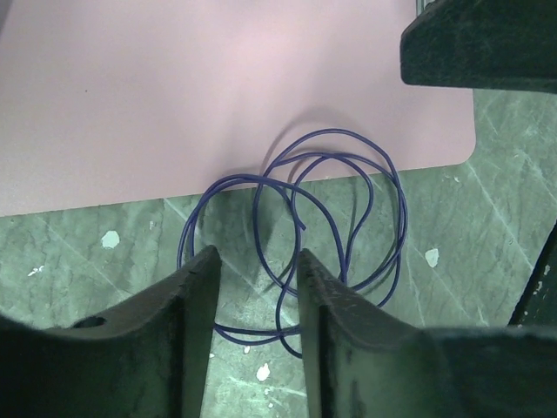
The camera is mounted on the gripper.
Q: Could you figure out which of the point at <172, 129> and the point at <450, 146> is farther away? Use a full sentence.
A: Of the point at <172, 129> and the point at <450, 146>, the more remote from the camera is the point at <450, 146>.
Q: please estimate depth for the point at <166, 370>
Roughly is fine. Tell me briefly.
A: The point at <166, 370> lies at roughly 7cm from the camera.
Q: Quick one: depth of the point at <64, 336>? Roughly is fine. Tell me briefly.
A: The depth of the point at <64, 336> is 4cm.
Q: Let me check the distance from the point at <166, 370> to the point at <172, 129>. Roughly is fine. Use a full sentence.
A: The 3D distance between the point at <166, 370> and the point at <172, 129> comes to 10cm.
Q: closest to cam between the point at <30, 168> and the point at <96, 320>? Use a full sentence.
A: Depth-wise, of the point at <30, 168> and the point at <96, 320>, the nearer is the point at <96, 320>.
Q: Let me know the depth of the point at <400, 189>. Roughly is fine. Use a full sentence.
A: The distance from the camera to the point at <400, 189> is 18cm.
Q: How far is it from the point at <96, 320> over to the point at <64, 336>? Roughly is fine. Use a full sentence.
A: The real-world distance between the point at <96, 320> and the point at <64, 336> is approximately 4cm.
